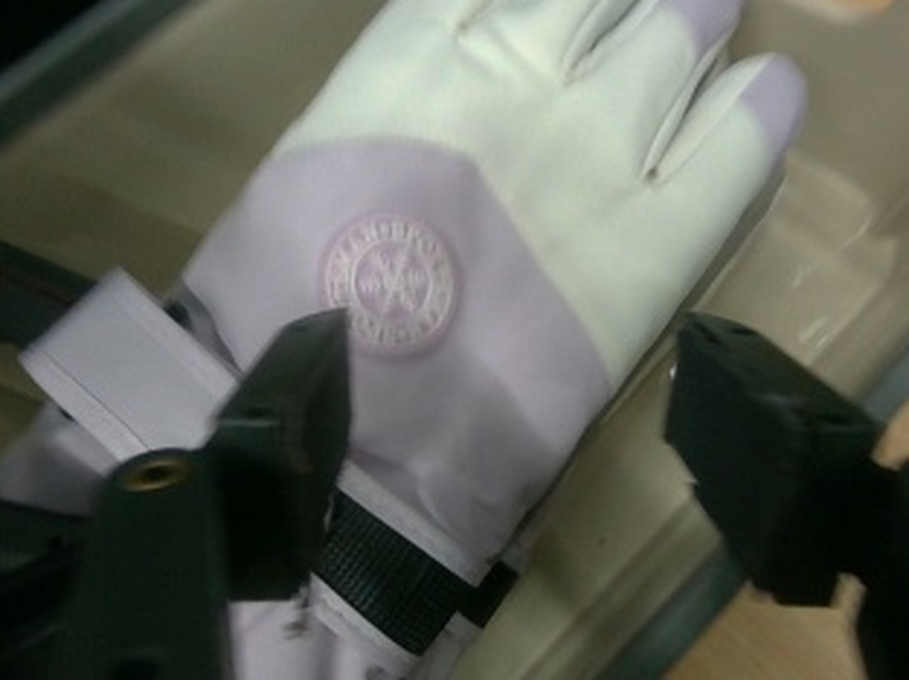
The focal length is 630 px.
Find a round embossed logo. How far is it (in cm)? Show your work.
Position in the image: (390, 280)
Opposite edges: (390, 216), (390, 353)
Apparent size = 353 − 216 = 137 px
Physical size ≈ 2.9 cm
Distance from the camera = focal length × physical size ÷ apparent size = 630 × 2.9 ÷ 137 = 13.3 cm
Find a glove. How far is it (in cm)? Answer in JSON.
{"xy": [489, 201], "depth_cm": 13.9}
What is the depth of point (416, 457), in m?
0.127
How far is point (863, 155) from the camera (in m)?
0.186
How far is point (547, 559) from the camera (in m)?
0.171
